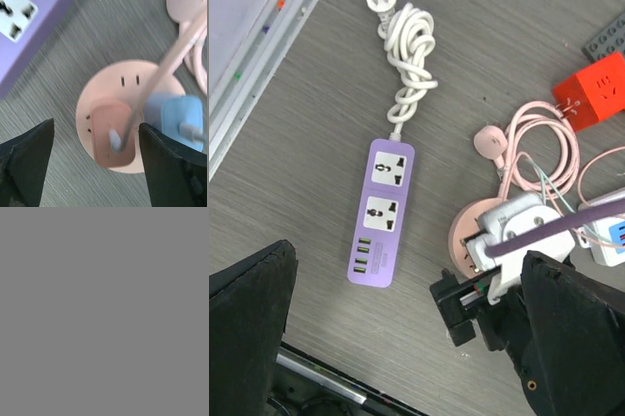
How far are the tips of the gripper jaws from the light-blue plug at (179, 118)? Use centimeters. A rough figure will do. 6
Measure the gap from the fingertips to the round pink socket hub at (105, 84). Use centimeters. A rough figure will do. 4
From the wrist camera, does the pink plug at (112, 137) show up left or right of the gripper? right
